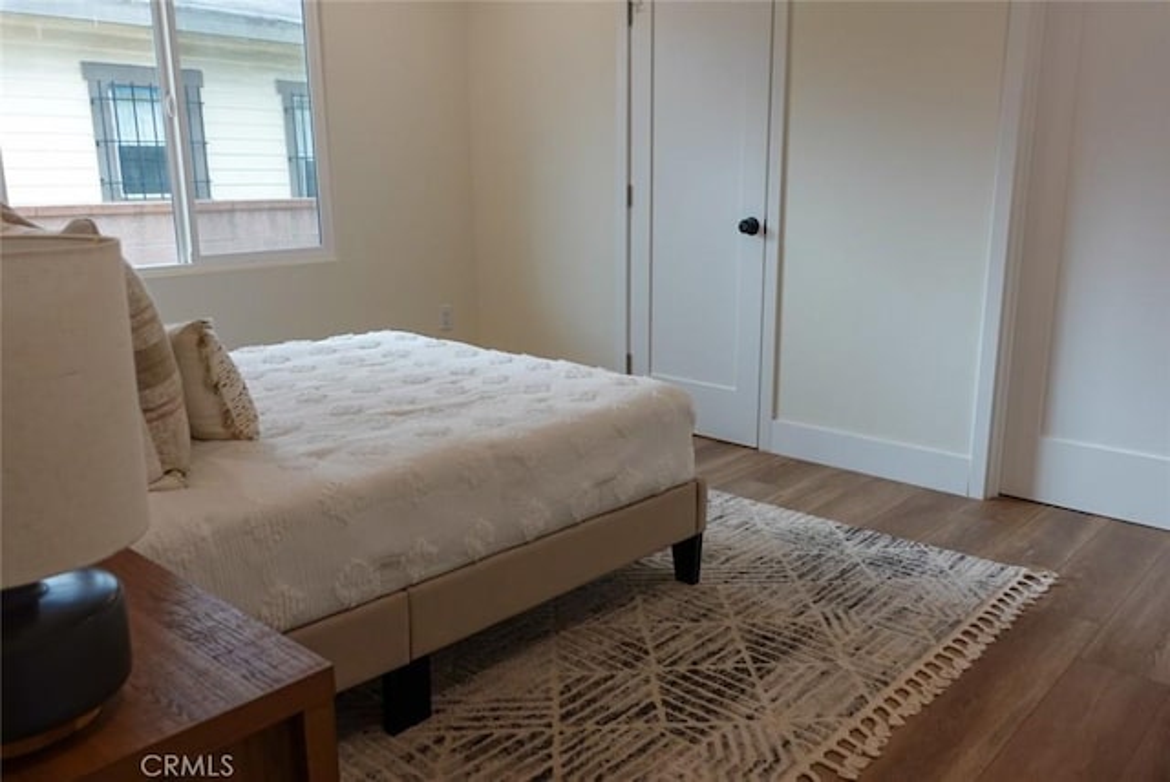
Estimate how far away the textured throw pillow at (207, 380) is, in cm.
200.6
